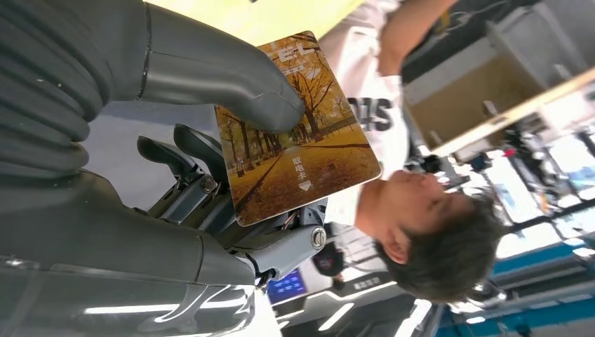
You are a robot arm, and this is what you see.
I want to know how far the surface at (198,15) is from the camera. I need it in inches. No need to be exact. I'd estimate 15 inches.
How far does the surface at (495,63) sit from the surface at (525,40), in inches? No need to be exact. About 12 inches, straight-line.
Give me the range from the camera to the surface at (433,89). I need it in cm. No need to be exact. Close to 276 centimeters.
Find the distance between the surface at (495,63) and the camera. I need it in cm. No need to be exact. Estimated at 255 centimeters.
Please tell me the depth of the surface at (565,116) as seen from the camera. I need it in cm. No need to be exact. That's 235 centimeters.
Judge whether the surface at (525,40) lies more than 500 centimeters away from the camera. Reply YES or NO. NO
